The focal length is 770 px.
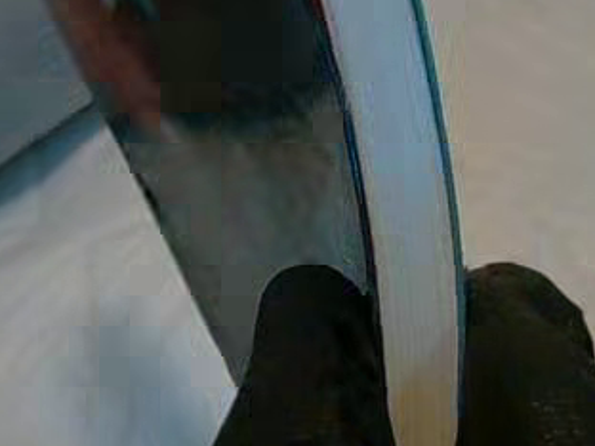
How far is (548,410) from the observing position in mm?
63

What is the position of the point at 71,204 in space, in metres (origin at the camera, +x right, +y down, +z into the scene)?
(-0.119, -0.009, 0.416)

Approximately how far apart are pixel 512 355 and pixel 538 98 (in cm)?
46.9

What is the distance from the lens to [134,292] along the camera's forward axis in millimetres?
364

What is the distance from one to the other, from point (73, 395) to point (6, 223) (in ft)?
0.399

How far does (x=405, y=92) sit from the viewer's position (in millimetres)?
67

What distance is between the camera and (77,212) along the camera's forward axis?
0.411 meters

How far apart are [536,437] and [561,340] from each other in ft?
0.041

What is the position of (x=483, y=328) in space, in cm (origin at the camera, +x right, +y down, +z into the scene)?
(1.8, 1.0, 7.4)

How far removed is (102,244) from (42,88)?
0.300ft

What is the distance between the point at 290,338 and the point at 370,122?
0.89 inches

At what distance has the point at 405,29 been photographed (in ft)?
0.220

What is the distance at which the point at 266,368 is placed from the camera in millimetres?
73

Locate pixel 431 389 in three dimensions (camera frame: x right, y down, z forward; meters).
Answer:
(0.012, 0.015, 0.071)

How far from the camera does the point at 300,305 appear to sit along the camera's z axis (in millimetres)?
82

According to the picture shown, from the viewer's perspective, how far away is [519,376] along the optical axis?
2.60 inches

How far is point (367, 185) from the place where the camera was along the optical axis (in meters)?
0.068

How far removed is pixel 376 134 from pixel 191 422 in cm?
26.2
